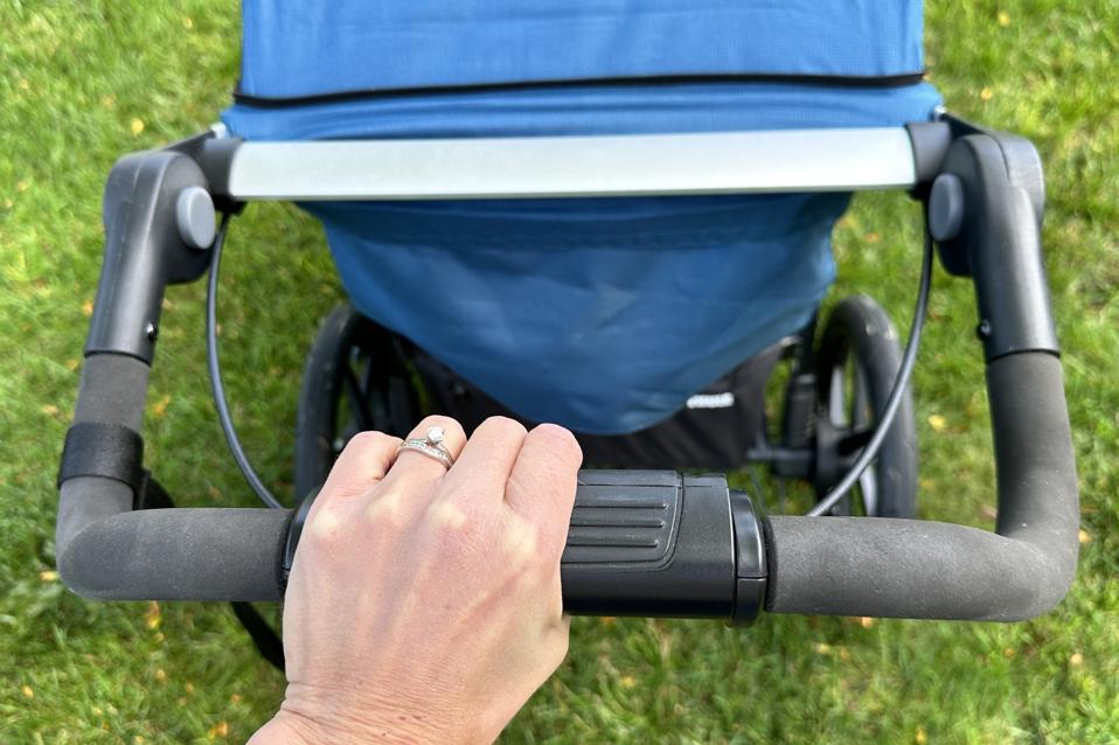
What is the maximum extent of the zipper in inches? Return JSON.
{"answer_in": 15.6}

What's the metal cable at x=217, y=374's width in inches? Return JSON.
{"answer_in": 0.2}

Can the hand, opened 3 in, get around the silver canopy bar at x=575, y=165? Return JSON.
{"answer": true}

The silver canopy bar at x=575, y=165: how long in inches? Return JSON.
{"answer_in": 14.9}

